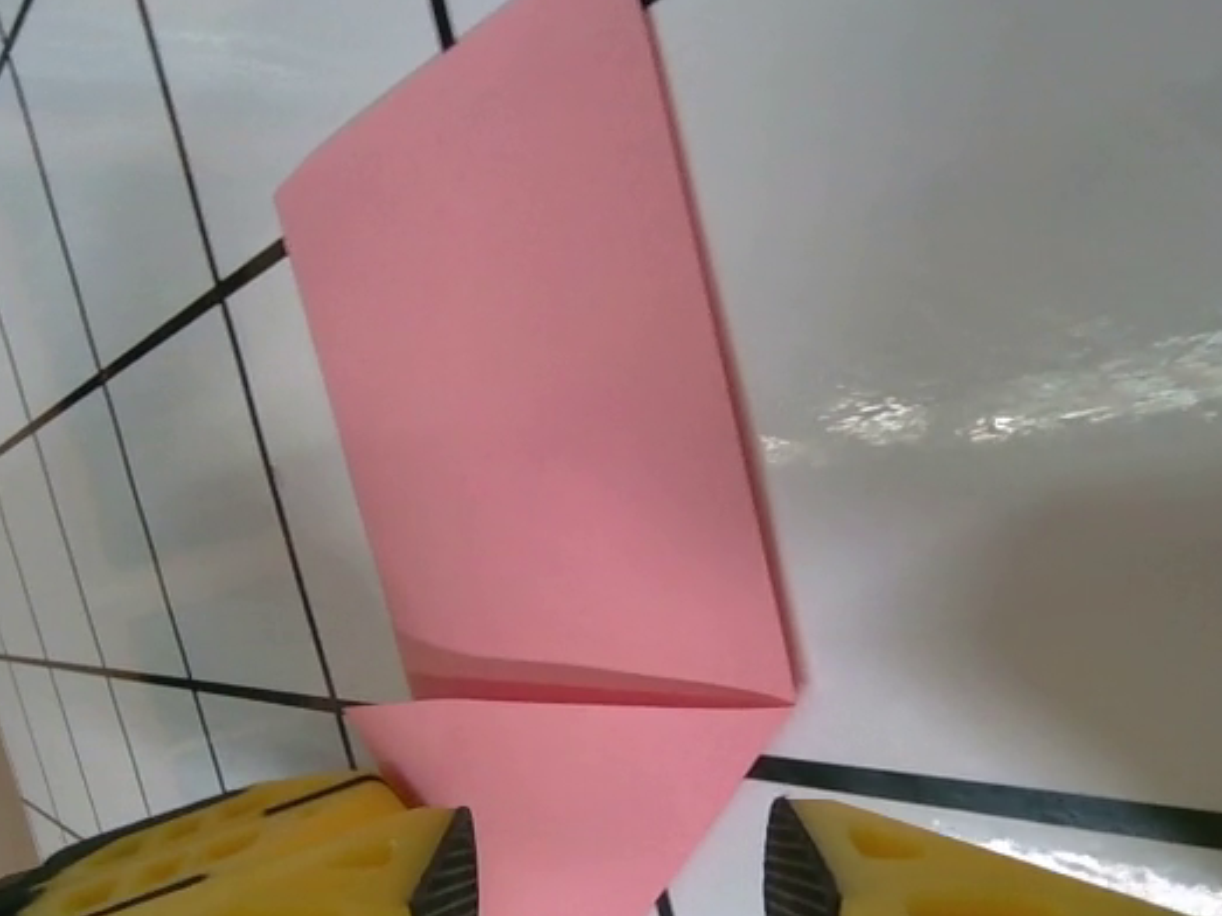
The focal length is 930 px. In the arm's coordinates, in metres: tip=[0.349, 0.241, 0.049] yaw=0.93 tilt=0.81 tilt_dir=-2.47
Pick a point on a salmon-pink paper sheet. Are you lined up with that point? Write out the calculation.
Salmon-pink paper sheet: pixel (491, 232)
Going straight down, the gripper lands at: (827, 721)
Gap right in the picture ≈ -0.060 m
Gap up in the picture ≈ 0.062 m
Picture right, in the arm's axes = (cos(yaw), sin(yaw)) = (cos(0.93), sin(0.93)) = (0.598, 0.802)
Picture up, in the arm's axes = (-sin(yaw), cos(yaw)) = (-0.802, 0.598)
Move = gap right × picture right + gap up × picture up = -0.060 × (0.598, 0.802) + 0.062 × (-0.802, 0.598) = (-0.086, -0.011) m
New position = tip + move = (0.349, 0.241) + (-0.086, -0.011) = (0.263, 0.230) m
Distance to move = √((-0.086)² + (-0.011)²) = 0.087 m
Lined up (within 0.02 m)? 0.087 ≥ 0.02, so no
